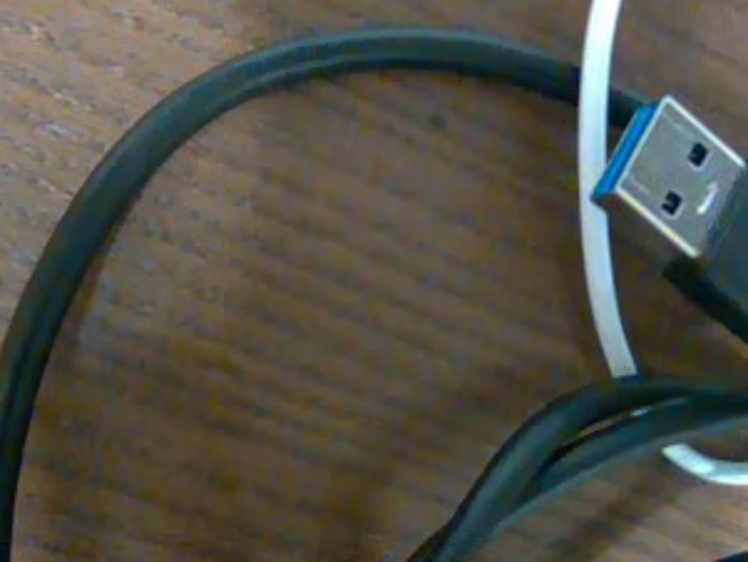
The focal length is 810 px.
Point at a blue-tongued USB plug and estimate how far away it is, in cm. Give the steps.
Pixel: (677, 177)
Opposite edges: (622, 141), (722, 202)
Apparent span = sqrt((722 - 622)**2 + (202 - 141)**2) = 117 px
Actual span ~ 1.3 cm
Distance from the camera = focal length * actual span / apparent span = 810 * 1.3 / 117 = 9.0 cm
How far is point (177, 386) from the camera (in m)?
0.09
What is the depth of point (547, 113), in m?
0.10
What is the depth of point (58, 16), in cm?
8.5
